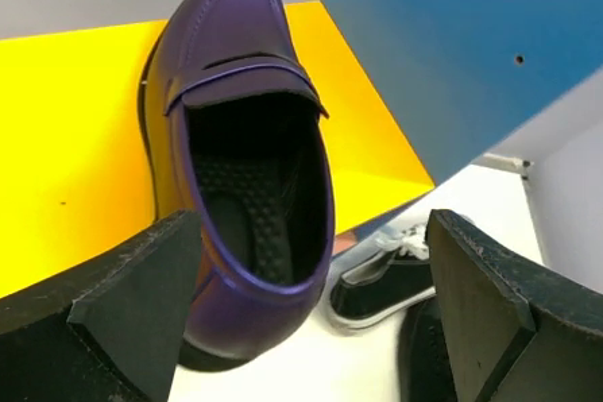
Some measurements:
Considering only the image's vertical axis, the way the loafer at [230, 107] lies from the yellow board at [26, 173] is up.
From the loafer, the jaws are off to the right as seen in the photo.
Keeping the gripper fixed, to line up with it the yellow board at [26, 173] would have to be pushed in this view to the right.
